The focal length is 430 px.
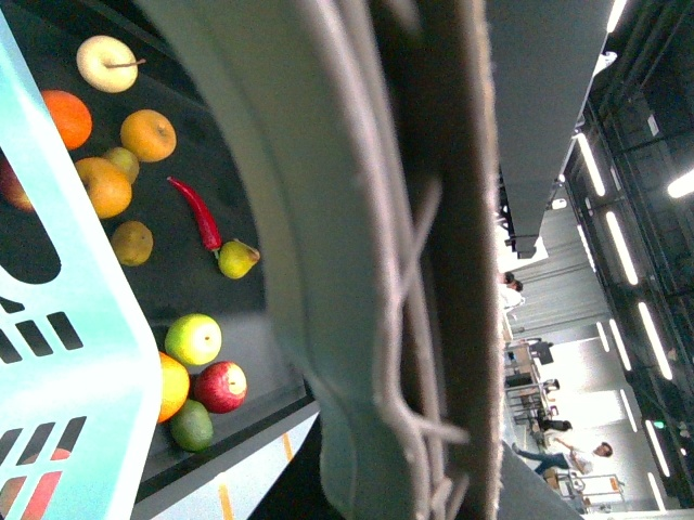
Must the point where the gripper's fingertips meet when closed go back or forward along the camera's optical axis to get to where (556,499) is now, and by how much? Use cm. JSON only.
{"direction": "back", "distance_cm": 3.7}

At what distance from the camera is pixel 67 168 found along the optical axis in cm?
19.7

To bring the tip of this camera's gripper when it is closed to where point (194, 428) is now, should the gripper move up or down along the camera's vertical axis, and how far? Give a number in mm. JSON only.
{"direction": "down", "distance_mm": 206}

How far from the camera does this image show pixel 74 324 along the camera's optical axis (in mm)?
207

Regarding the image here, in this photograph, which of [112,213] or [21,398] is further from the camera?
[112,213]

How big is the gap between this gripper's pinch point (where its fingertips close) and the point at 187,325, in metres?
0.581

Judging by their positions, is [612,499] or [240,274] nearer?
[612,499]

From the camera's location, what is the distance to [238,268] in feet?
2.631

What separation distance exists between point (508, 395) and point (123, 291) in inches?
7.54

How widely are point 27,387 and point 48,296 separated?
6.3 cm

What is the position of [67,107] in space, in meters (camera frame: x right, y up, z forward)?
(-0.344, 0.195, 0.529)

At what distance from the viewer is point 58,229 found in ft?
0.648

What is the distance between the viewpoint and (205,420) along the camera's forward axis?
0.616 m

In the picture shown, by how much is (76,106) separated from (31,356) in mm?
435

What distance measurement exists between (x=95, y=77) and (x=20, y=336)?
1.777 feet

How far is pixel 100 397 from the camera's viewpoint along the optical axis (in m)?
0.215

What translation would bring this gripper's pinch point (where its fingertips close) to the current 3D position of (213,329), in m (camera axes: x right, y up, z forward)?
(-0.210, -0.076, 0.550)

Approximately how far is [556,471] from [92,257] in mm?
204

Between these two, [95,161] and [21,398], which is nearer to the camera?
[21,398]

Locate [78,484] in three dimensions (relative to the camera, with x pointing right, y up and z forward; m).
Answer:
(-0.113, -0.092, 0.180)

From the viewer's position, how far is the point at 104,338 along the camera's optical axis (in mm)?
212

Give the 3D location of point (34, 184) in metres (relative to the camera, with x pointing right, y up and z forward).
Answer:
(-0.141, 0.036, 0.193)

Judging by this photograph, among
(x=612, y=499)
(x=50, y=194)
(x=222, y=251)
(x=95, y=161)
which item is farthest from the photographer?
(x=222, y=251)

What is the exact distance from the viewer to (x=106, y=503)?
0.170m

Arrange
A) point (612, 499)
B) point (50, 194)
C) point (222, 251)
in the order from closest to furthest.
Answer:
point (612, 499)
point (50, 194)
point (222, 251)

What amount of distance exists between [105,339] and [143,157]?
53.9 centimetres

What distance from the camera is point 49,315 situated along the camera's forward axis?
0.213 m
